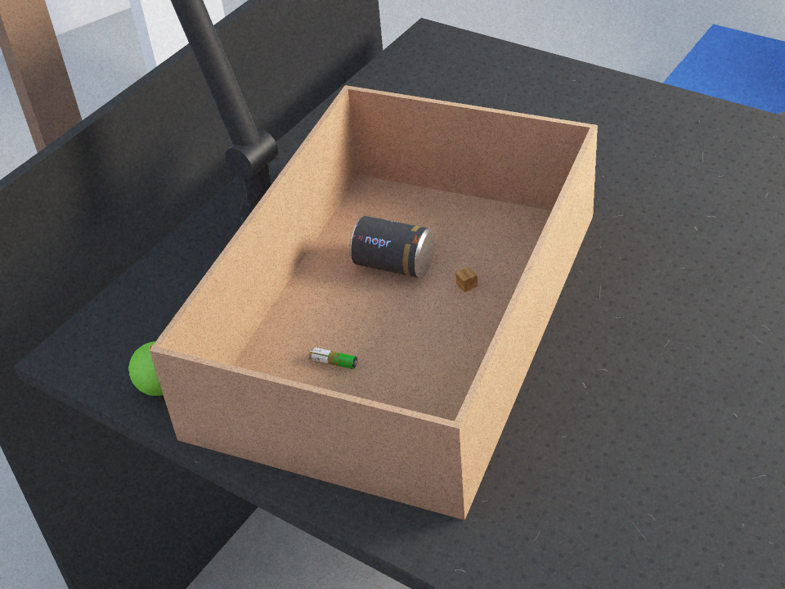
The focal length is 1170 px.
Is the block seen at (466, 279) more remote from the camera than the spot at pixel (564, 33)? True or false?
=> false
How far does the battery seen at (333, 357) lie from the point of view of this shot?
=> The battery seen at (333, 357) sits about 160 centimetres away.
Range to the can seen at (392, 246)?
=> 169 centimetres or so.
